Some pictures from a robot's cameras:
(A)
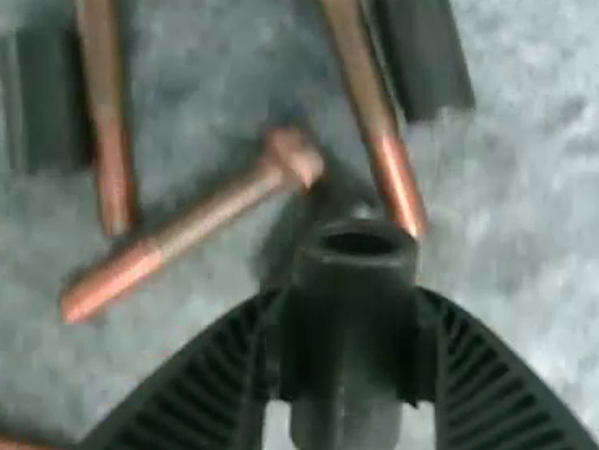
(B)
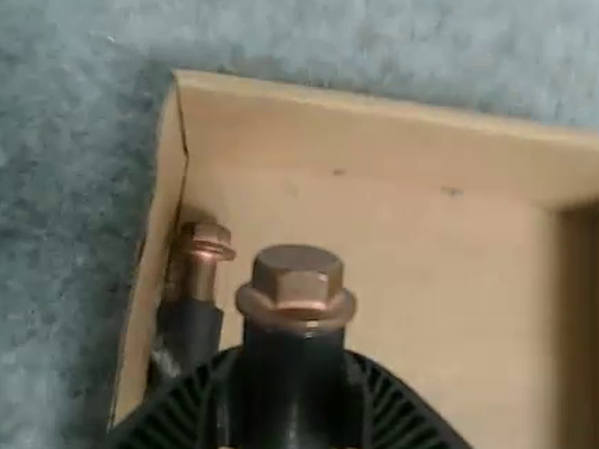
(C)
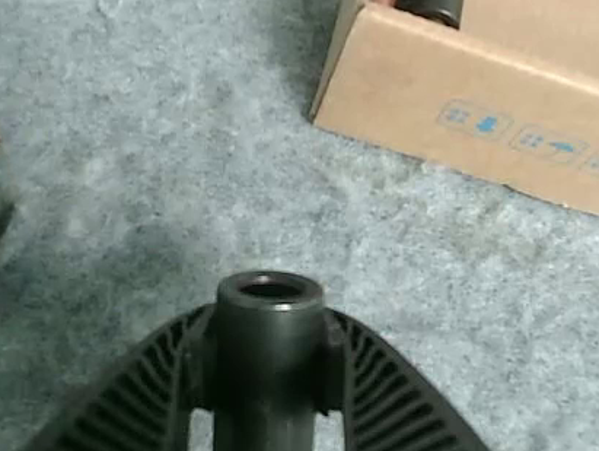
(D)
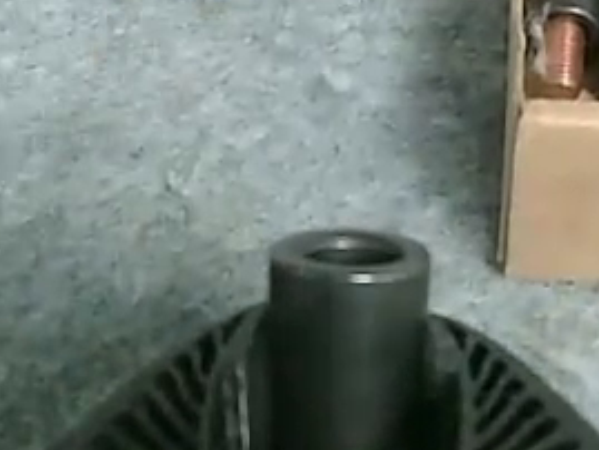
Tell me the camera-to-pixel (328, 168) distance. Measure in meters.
0.23 m.
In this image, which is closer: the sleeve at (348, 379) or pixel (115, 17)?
The sleeve at (348, 379).
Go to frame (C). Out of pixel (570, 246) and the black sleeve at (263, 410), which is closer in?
The black sleeve at (263, 410).
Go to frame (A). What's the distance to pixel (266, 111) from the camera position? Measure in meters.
0.19 m.
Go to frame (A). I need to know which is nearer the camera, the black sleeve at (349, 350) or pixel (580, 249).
The black sleeve at (349, 350).
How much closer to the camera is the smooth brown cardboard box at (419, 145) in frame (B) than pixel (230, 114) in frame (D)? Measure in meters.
0.03 m.
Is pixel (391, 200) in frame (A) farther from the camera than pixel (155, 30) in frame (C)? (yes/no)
No.
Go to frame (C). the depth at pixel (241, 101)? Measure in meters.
0.21 m.
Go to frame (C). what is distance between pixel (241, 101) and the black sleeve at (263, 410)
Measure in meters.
0.12 m.
